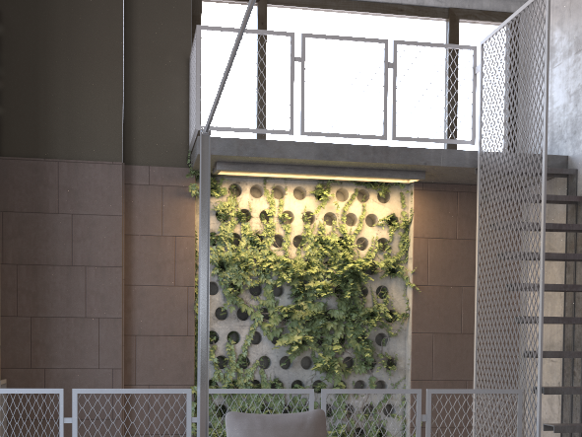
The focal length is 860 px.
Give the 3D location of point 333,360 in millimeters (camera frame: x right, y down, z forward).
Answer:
(448, 1476, 8994)

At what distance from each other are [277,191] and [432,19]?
2499 millimetres

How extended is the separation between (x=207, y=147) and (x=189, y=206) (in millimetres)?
3217

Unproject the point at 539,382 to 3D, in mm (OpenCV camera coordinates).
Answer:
(2013, 1309, 6903)

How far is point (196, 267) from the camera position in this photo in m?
8.96

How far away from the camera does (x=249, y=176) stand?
9105mm

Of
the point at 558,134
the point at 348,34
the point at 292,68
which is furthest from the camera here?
the point at 348,34

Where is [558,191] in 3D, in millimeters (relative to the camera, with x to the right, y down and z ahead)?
(2700, -252, 8957)

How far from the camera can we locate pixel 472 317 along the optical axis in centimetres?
926

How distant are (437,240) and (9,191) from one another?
4.38 meters

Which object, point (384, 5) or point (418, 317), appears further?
point (384, 5)

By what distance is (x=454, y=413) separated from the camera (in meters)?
9.08

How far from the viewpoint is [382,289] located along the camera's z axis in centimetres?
949

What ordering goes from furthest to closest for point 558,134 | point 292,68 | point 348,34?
point 348,34
point 558,134
point 292,68

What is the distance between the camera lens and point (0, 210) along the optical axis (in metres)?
8.44

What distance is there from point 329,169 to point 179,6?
2271 millimetres

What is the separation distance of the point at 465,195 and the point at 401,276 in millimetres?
1086

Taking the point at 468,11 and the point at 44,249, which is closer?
the point at 44,249

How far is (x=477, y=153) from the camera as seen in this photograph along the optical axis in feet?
28.4

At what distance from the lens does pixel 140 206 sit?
8.82 metres

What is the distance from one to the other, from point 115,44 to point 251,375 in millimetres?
3526

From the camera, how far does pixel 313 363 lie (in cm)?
907

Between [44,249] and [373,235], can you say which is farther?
[373,235]
